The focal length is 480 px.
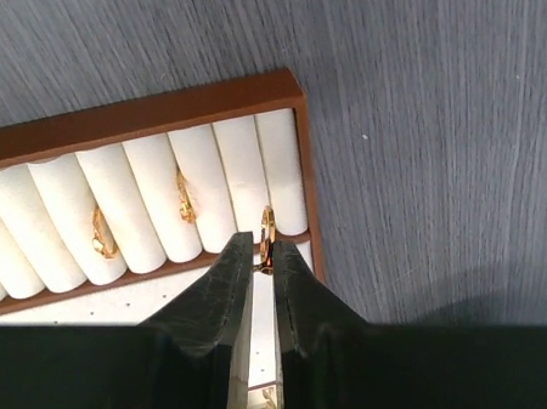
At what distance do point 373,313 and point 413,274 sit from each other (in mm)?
32

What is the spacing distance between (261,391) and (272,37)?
177 mm

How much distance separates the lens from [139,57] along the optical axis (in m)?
0.154

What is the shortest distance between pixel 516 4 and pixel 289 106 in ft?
0.305

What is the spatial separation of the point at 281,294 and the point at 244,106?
0.071 meters

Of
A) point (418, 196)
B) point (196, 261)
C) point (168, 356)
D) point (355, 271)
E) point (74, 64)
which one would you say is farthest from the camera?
point (355, 271)

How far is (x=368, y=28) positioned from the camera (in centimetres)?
16.2

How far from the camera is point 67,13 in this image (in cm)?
14.1

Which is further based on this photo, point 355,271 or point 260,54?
point 355,271

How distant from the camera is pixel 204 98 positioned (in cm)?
15.5

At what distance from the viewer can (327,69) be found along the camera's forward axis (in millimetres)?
169

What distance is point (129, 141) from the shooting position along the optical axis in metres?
0.148

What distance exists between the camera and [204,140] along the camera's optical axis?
0.502 ft

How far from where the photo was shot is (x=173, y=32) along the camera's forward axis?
0.151 meters

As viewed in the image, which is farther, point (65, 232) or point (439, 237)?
point (439, 237)

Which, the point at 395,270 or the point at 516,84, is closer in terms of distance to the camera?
the point at 516,84

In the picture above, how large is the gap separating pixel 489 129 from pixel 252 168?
0.106m

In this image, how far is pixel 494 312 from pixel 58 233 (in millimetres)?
240

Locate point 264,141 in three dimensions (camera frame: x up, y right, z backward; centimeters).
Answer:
(2.1, -0.3, -15.8)

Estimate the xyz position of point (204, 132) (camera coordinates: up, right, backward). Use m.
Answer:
(0.023, -0.022, -0.152)

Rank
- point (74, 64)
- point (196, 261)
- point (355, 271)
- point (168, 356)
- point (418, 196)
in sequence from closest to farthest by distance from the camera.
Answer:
1. point (168, 356)
2. point (74, 64)
3. point (196, 261)
4. point (418, 196)
5. point (355, 271)

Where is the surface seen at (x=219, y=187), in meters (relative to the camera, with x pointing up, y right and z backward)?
(0.006, -0.019, -0.165)

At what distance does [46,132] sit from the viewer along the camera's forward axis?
0.495 feet
